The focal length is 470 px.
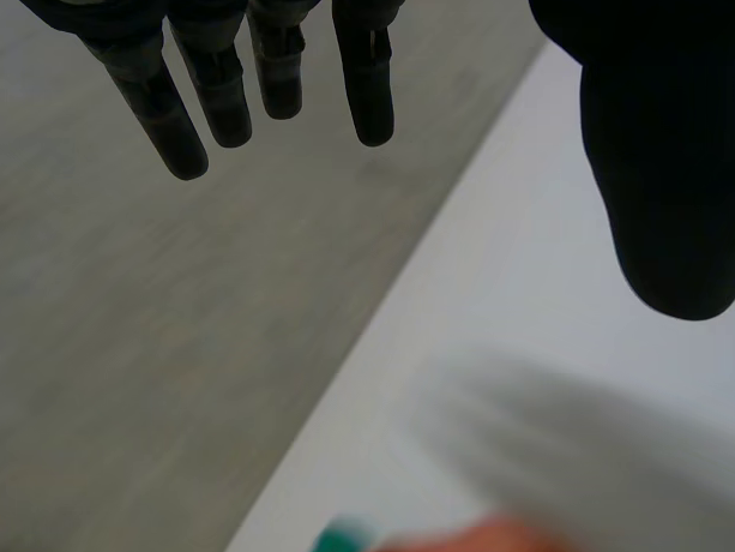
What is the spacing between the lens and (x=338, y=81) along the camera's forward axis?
1.937 ft

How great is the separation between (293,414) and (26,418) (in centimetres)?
28.6

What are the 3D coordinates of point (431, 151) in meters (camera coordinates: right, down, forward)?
(0.087, -0.169, 0.642)

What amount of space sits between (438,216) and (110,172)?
1.300 feet

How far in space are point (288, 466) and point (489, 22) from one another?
65.4 centimetres

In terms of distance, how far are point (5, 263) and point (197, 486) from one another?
324 millimetres

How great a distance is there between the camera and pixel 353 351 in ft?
2.012

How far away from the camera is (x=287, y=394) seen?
1.949 ft

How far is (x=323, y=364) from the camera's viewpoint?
1.994ft

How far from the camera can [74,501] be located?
0.516 m

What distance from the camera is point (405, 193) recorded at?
0.633m

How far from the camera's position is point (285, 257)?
0.582 meters

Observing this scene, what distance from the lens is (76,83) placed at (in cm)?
48.8

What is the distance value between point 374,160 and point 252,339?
27.5 cm

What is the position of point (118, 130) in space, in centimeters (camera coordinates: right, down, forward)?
(-26.6, -15.6, 50.3)

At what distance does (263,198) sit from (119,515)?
401mm

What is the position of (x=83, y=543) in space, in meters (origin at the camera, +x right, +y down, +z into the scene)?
(-0.318, 0.299, 0.521)

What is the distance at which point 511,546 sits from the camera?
212 millimetres
